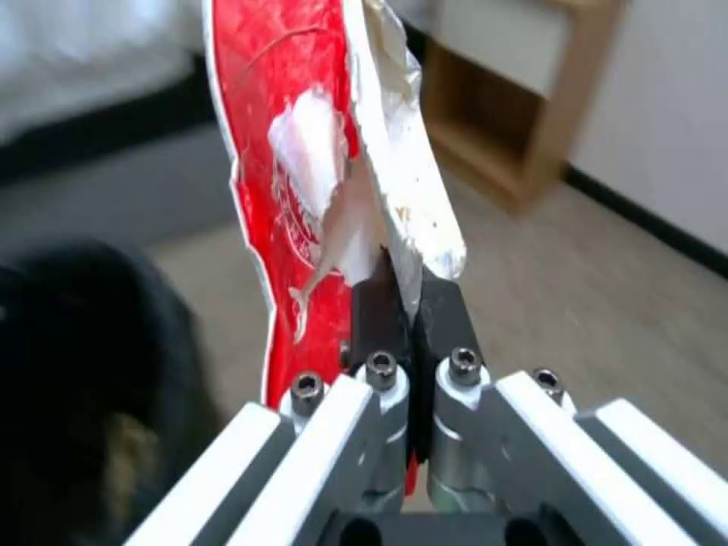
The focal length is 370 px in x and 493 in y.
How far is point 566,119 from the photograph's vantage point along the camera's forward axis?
1.044 m

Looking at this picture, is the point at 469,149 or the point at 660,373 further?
the point at 469,149

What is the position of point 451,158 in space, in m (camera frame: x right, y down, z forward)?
(0.277, -0.278, 1.191)

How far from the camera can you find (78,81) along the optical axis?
0.602 meters

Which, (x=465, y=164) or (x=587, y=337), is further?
(x=465, y=164)

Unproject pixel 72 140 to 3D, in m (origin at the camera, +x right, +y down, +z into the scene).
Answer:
(-0.543, -0.185, 0.679)

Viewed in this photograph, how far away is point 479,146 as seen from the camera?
120.0 centimetres

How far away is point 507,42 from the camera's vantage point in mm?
950

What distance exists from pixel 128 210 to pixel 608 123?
1.316m

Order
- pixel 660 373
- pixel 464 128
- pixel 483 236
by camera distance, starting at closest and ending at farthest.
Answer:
pixel 660 373 < pixel 483 236 < pixel 464 128

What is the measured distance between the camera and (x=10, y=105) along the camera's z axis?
56.0 centimetres

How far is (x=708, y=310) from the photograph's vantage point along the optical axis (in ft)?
3.024

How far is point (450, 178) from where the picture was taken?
46.24 inches

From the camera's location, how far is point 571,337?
825 millimetres

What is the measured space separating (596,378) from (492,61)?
0.652m

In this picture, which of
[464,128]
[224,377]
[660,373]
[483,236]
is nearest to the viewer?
[224,377]

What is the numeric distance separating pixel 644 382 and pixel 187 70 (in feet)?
3.431

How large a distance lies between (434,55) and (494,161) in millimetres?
308

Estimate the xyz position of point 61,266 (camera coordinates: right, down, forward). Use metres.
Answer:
(-0.271, -0.005, 0.326)

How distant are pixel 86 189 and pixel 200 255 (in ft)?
0.775

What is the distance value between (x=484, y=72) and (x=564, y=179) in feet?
1.311

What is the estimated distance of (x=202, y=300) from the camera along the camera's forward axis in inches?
30.72

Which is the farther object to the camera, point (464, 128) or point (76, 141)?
point (464, 128)
